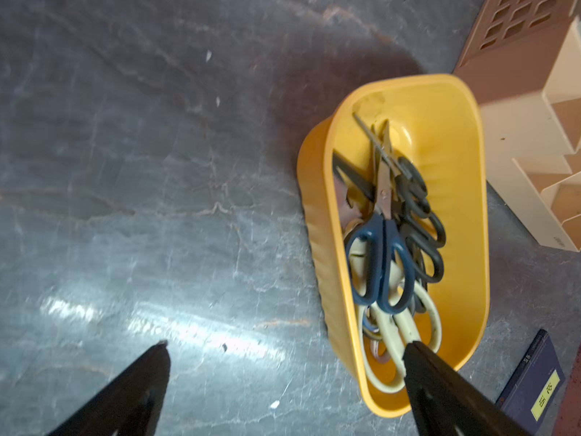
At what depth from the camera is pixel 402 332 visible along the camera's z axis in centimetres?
20.0

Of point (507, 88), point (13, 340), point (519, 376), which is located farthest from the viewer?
point (519, 376)

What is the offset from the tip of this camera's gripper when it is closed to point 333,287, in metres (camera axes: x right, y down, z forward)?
(0.033, -0.001, 0.088)

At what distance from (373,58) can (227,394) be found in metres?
0.31

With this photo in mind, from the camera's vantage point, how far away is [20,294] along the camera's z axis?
144mm

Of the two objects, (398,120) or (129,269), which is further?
(398,120)

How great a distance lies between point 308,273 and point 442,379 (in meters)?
0.16

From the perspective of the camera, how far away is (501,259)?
1.222 ft

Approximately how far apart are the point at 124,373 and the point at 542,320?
25.69 inches

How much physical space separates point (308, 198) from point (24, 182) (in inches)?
6.95

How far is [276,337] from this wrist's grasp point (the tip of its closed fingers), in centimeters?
13.7

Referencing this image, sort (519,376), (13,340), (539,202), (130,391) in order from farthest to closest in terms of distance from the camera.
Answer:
(519,376)
(539,202)
(13,340)
(130,391)

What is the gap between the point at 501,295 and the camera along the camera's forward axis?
384 mm

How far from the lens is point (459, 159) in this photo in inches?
8.94

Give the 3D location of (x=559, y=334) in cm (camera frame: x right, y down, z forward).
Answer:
(53.7, 21.7, 49.7)

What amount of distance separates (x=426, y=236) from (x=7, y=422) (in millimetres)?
332

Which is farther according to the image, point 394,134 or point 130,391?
point 394,134

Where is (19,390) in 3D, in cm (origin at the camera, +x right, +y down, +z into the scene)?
(-16.8, 10.0, 14.8)

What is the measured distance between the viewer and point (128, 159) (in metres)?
0.16

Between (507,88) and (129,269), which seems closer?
(129,269)

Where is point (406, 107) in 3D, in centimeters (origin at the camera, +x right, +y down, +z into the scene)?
(10.7, -9.6, 22.7)

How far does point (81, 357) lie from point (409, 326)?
0.778ft

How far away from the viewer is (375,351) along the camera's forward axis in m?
0.24

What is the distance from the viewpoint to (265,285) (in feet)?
0.69

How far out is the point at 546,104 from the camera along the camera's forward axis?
0.20m

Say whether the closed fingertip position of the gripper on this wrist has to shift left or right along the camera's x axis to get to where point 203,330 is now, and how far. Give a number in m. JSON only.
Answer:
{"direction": "left", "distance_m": 0.068}

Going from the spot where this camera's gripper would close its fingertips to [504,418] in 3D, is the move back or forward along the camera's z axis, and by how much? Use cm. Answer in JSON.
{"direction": "back", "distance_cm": 3.5}
